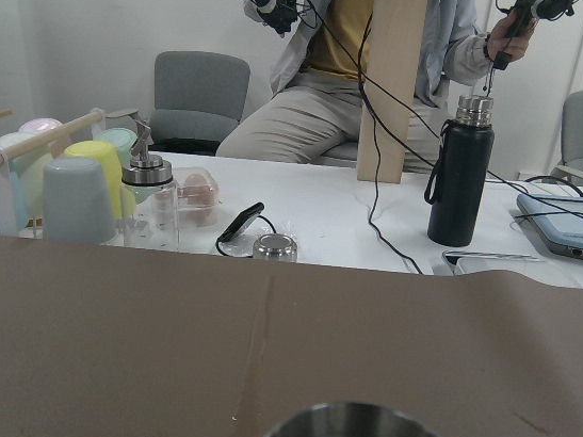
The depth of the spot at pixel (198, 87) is two hundred fourteen centimetres.
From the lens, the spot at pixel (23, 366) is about thirty-two centimetres away.
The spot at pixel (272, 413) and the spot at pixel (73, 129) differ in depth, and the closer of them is the spot at pixel (272, 413).
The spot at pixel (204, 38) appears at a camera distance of two hundred twenty-one centimetres.
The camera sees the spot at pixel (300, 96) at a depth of one hundred thirty-four centimetres.
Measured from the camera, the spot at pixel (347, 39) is one hundred thirty-five centimetres away.
